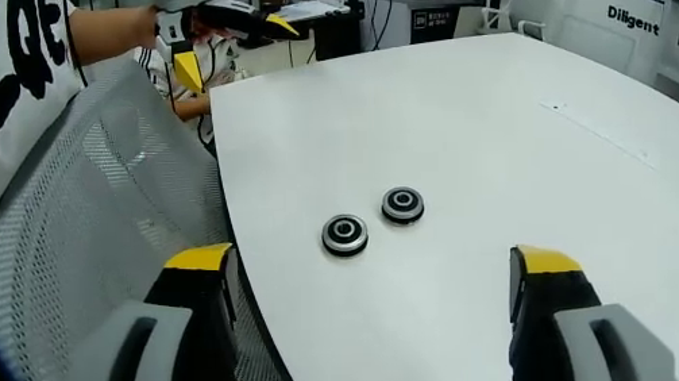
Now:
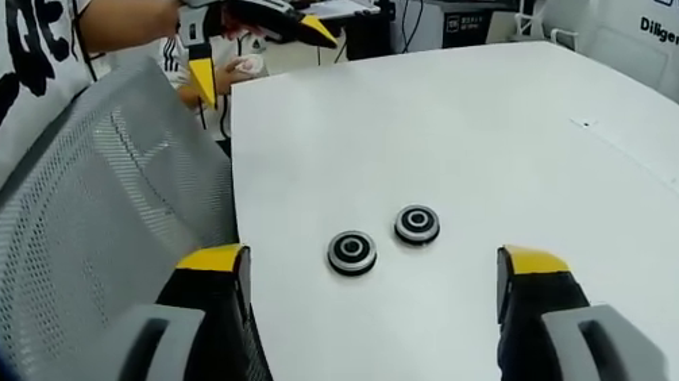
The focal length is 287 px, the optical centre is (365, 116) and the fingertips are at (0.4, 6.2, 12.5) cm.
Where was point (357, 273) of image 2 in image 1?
[351, 253]
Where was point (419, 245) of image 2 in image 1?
[406, 223]
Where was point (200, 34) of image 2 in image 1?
[180, 33]
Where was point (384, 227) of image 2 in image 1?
[371, 209]
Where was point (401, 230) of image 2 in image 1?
[388, 210]
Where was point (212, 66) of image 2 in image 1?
[196, 63]
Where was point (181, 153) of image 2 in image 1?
[168, 156]
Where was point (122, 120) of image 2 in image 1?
[111, 127]
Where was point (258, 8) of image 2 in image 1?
[227, 12]
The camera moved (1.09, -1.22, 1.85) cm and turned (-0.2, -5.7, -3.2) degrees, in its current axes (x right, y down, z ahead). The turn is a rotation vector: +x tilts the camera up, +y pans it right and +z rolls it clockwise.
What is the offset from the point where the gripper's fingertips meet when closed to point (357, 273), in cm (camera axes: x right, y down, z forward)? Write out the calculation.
Same point in image 1: (351, 253)
Lens distortion: too large to triangulate
Depth by eye ≈ 21.9 cm
Right of the camera ≈ -0.7 cm
Down from the camera ≈ 13.5 cm
From the fingertips = (right, down, depth) - fingertips = (-0.7, 13.5, 21.9) - (0.4, 6.2, 12.5) = (-1.1, 7.3, 9.4) cm
Between the fingers? no
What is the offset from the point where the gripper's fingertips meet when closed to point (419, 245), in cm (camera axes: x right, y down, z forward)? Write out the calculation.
Same point in image 1: (406, 223)
Lens distortion: too large to triangulate
Depth by eye ≈ 24.6 cm
Right of the camera ≈ 5.0 cm
Down from the camera ≈ 12.1 cm
From the fingertips = (right, down, depth) - fingertips = (5.0, 12.1, 24.6) - (0.4, 6.2, 12.5) = (4.6, 5.9, 12.1) cm
Between the fingers? no
